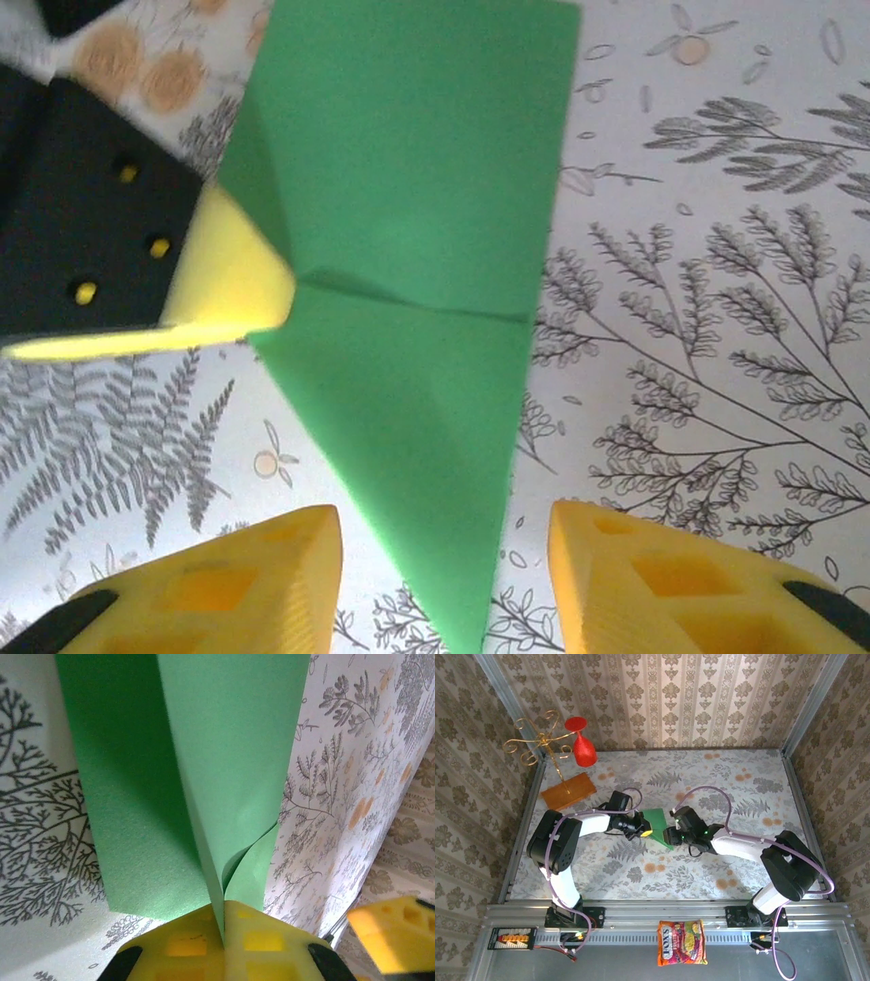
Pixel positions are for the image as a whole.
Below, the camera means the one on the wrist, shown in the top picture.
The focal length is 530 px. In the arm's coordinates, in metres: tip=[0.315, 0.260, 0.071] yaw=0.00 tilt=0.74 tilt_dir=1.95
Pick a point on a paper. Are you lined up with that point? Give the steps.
Paper: at (407, 205)
Where the gripper would land if lowered straight down: (509, 501)
Offset right in the image ≈ -0.026 m
Offset up in the image ≈ 0.088 m
Image right, in the arm's axes = (cos(yaw), sin(yaw)) = (cos(0.00), sin(0.00)) = (1.000, 0.000)
Image up, in the arm's axes = (-sin(yaw), cos(yaw)) = (0.000, 1.000)
Move = offset right × image right + offset up × image up = -0.026 × (1.000, 0.000) + 0.088 × (0.000, 1.000) = (-0.026, 0.088) m
Target = tip + move = (0.315, 0.260) + (-0.026, 0.088) = (0.289, 0.348) m
Length of the move = √((-0.026)² + 0.088²) = 0.092 m
Lined up (within 0.02 m)? 0.092 ≥ 0.02, so no
